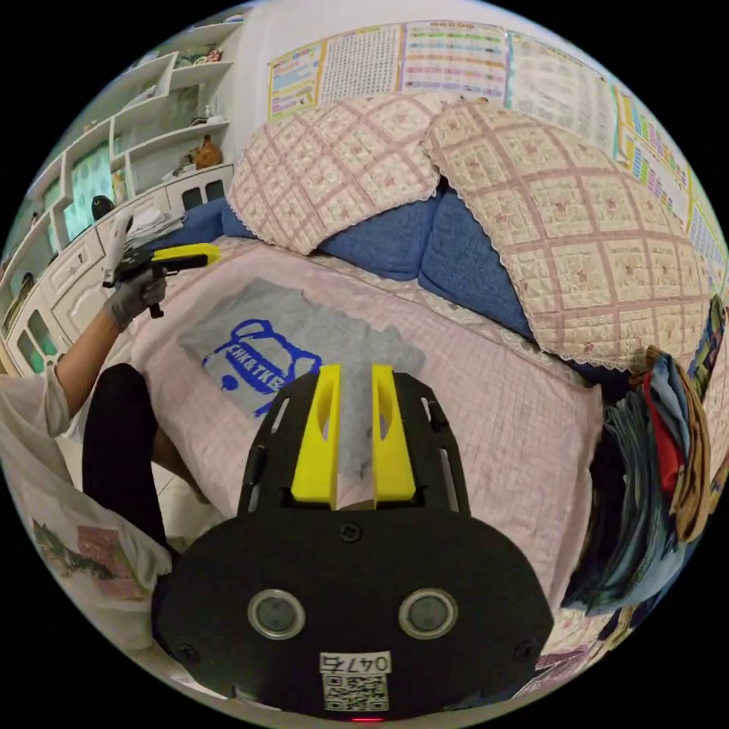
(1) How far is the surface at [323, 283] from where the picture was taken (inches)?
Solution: 22.3
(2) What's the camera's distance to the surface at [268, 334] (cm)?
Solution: 43.4
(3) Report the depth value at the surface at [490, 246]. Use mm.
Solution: 402
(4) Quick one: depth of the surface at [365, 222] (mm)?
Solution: 528
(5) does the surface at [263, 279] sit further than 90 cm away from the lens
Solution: nope
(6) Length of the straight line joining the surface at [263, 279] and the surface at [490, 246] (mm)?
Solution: 631
